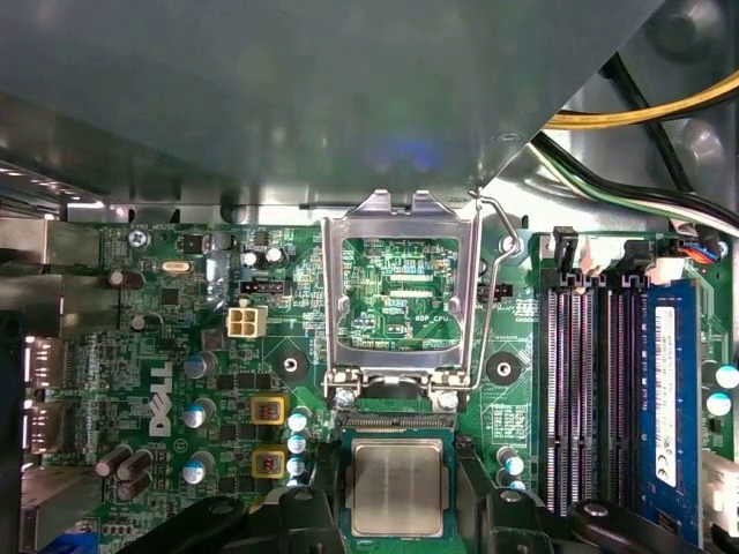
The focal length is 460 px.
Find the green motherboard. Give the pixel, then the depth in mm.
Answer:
(174, 347), 162 mm

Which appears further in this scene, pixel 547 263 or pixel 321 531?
pixel 547 263

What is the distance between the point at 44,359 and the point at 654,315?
0.675 feet

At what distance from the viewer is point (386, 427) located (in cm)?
15.4

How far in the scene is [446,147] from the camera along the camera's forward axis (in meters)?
0.102

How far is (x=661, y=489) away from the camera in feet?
0.461

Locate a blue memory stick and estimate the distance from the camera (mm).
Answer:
(670, 404), 137 mm

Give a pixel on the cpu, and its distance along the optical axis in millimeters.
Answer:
(398, 486), 149 millimeters

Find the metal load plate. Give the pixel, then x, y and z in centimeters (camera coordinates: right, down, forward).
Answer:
(398, 225), at (0.9, -1.7, 13.9)

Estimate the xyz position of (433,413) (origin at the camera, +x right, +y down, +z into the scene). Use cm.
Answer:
(2.2, 4.6, 15.8)

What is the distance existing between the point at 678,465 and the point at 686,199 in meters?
0.088

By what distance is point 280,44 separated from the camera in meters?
0.062

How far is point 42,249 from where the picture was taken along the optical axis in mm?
136

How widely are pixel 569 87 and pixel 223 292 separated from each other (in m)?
0.128

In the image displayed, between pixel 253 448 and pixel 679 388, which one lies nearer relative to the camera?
pixel 679 388

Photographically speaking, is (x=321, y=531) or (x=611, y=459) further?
(x=611, y=459)

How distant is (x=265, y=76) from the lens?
0.232 feet

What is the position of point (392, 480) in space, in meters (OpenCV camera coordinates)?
(0.007, 0.065, 0.150)

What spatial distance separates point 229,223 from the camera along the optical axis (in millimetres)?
168

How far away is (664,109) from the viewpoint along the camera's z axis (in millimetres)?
124

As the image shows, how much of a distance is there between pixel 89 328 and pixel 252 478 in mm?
75
